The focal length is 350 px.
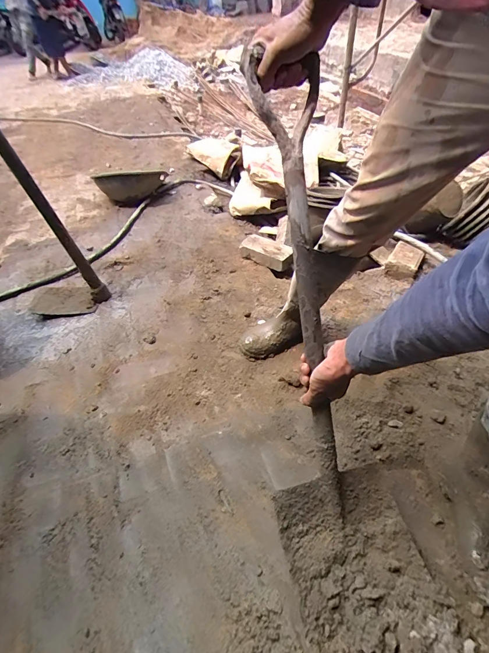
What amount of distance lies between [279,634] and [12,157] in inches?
49.61

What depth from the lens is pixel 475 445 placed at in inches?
25.29

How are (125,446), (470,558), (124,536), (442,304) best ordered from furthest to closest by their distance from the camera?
(125,446) > (124,536) > (470,558) > (442,304)

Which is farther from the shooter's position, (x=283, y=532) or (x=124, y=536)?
(x=124, y=536)

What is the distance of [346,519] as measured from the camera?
65.0 cm

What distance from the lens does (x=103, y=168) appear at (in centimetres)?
241.8

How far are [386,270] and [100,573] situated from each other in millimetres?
1246

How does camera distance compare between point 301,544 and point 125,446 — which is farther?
point 125,446

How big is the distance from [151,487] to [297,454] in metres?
0.343

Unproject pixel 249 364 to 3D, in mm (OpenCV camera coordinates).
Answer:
(15, 113, 1021)

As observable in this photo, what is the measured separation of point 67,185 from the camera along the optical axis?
94.56 inches

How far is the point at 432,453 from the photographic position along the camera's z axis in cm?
80.8

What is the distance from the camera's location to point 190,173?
2.301m

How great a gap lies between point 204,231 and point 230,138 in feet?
4.063

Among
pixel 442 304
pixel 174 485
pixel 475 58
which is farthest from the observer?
pixel 174 485

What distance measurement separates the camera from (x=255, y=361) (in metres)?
1.029

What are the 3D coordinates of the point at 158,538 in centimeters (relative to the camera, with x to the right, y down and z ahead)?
(-17.3, 42.7, 69.8)

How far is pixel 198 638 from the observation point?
584 mm

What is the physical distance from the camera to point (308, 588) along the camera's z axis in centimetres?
57.7

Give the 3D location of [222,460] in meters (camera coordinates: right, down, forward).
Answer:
(-0.051, 0.316, 0.814)

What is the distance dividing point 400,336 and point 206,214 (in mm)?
1575

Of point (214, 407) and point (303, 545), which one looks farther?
point (214, 407)

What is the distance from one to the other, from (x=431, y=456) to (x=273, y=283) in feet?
2.556
